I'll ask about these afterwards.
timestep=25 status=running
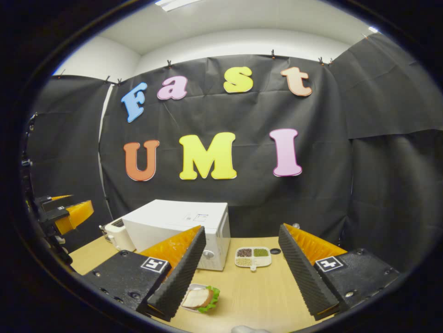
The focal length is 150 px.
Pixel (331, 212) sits 27.7 inches from the camera.
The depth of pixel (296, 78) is 28.9 inches.
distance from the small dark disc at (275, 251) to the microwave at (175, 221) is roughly 18.7 inches
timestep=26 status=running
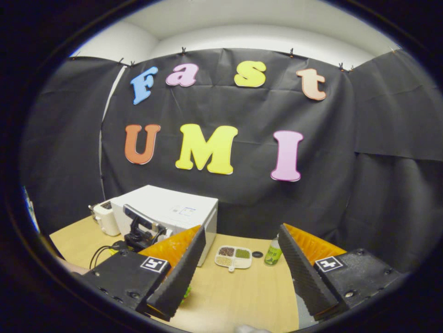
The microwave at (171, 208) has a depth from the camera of 21.4 inches.
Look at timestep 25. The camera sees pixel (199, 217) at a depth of 21.6 inches.
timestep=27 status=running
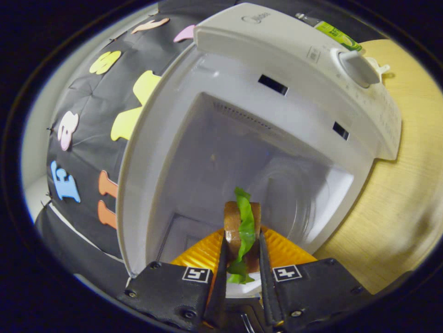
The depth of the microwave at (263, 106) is 3.6 inches.
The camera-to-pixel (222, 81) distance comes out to 3.3 inches.
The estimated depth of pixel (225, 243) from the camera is 4.2 inches.
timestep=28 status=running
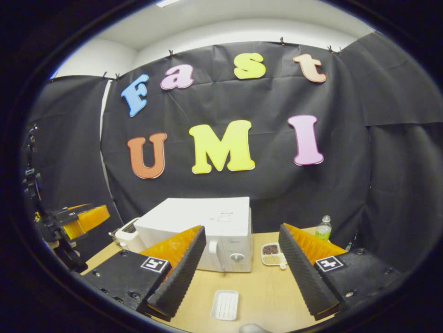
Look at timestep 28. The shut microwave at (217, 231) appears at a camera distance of 15.3 inches.
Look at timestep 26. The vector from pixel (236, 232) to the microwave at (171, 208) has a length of 20.4 inches.
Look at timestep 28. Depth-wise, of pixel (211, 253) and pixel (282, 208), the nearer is pixel (211, 253).
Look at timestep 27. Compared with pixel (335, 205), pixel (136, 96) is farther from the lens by 13.6 inches.
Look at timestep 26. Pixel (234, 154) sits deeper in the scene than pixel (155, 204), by 9.9 inches.
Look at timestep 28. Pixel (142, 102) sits 32.2 inches from the camera.
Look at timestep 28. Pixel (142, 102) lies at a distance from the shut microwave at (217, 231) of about 38.7 inches.
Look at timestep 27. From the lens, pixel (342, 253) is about 4.2 inches away.
